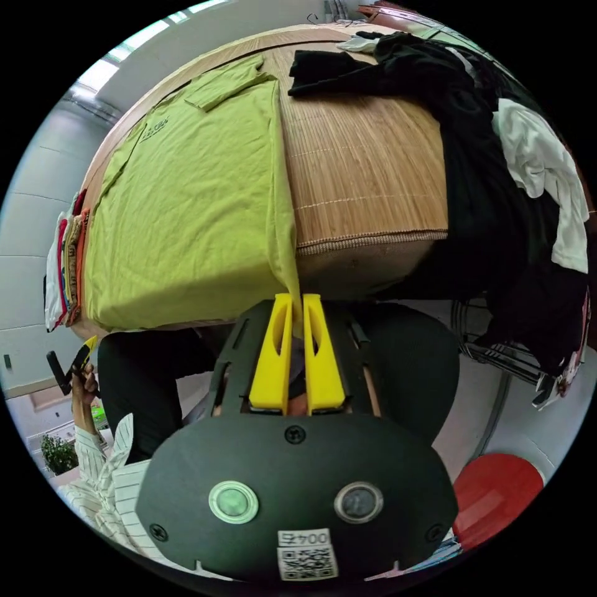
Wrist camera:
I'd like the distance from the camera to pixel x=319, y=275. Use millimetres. I'd say 169 mm.
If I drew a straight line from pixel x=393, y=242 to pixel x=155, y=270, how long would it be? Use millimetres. About 254 mm apart.
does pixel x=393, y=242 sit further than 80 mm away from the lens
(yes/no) yes
